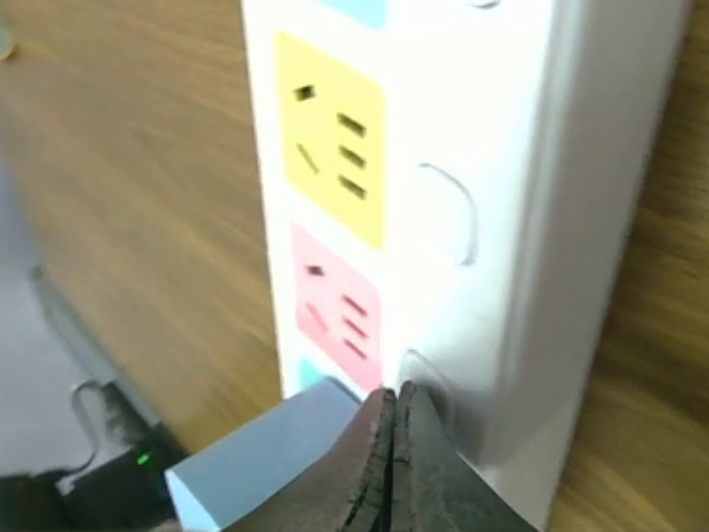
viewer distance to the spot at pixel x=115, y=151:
31.1 cm.
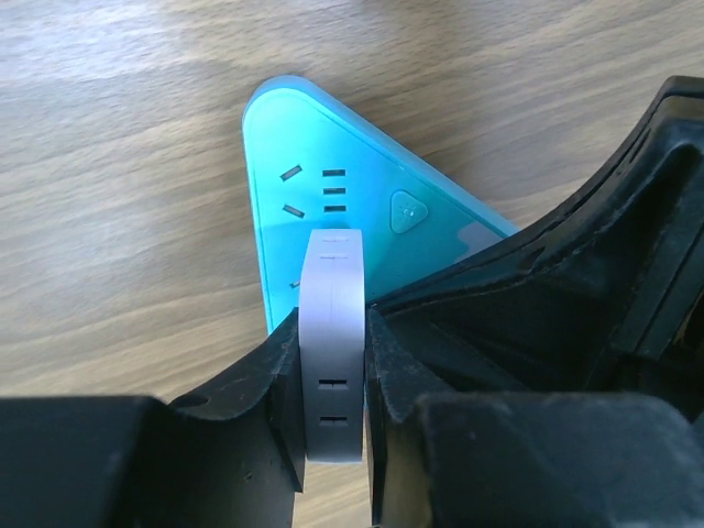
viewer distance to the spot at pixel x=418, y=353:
13.8 cm.
